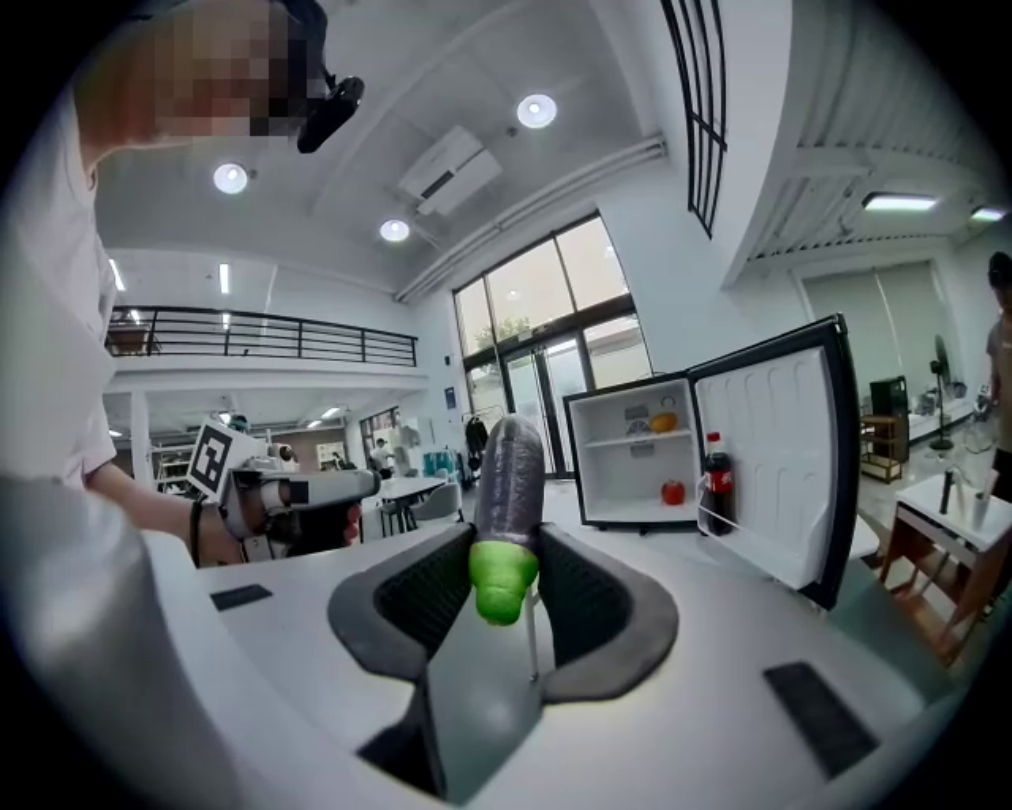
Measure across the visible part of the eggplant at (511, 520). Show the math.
True size ≈ 2.9 cm
Edge pixels: (475, 517), (540, 523)
Size in the image = √((540 - 475)² + (523 - 517)²) = 65 px
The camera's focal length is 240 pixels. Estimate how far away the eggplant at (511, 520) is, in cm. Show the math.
Distance from the camera = focal length · true size / size in the image = 240 · 2.9 / 65 = 10.7 cm
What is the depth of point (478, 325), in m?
4.783
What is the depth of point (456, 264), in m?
4.413
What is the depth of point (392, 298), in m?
4.909
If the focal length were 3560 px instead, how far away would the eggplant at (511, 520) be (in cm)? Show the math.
Distance from the camera = focal length · true size / size in the image = 3560 · 2.9 / 65 = 158.8 cm
